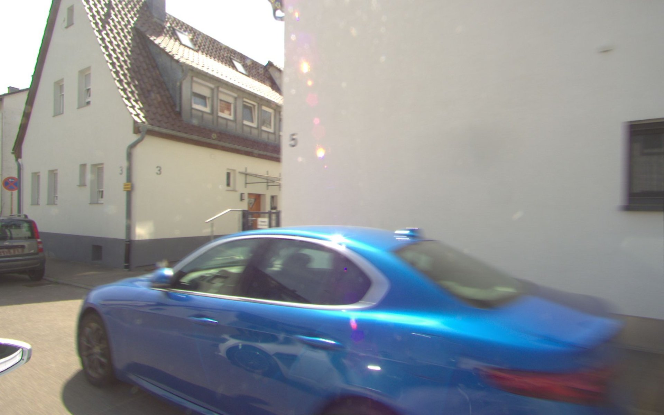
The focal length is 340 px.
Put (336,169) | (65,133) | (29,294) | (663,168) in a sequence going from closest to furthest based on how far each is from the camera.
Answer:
(663,168), (336,169), (29,294), (65,133)

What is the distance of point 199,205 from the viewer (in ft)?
35.3

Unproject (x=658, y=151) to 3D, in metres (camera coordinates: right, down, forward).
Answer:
(3.74, -0.69, 3.89)

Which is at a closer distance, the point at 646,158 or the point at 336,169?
the point at 646,158

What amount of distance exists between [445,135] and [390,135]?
0.87m

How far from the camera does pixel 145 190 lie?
9.26 meters

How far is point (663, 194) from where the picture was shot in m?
3.90

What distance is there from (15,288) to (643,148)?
11.0 m

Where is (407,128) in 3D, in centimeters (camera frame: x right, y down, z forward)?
(118, -128, 532)

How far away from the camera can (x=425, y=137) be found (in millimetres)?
5177

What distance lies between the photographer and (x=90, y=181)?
10481 mm

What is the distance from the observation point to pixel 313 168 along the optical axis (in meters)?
6.27

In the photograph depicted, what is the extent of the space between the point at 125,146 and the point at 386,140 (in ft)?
25.5

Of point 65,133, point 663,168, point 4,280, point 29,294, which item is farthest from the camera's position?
point 65,133

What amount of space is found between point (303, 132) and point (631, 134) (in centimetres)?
476

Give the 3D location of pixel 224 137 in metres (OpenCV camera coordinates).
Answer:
(-3.66, -2.51, 11.57)

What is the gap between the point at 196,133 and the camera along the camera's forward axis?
10387mm

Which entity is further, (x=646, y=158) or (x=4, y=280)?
(x=4, y=280)

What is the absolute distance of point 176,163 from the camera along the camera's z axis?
10066 mm

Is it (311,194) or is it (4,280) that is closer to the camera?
(311,194)

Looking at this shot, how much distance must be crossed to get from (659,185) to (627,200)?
38 cm

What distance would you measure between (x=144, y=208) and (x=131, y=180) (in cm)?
78

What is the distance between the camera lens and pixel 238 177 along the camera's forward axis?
12163 mm
